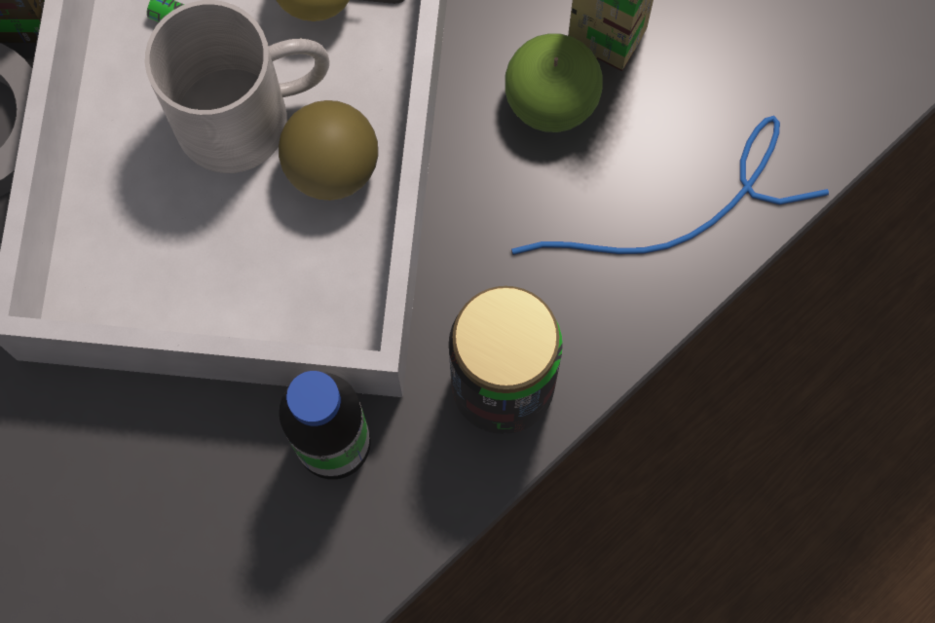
Depth estimate for the bottle @ (325, 424), please.
A. 503 millimeters B. 2004 millimeters C. 252 millimeters D. 1003 millimeters
D
Find the depth of the ball @ (328, 150).
A. 601 millimeters B. 3799 millimeters C. 1111 millimeters D. 2055 millimeters
C
Tell me the depth offset from the point at (351, 412) to the mug @ (218, 73).
A. 51 millimeters B. 76 millimeters C. 171 millimeters D. 114 millimeters
C
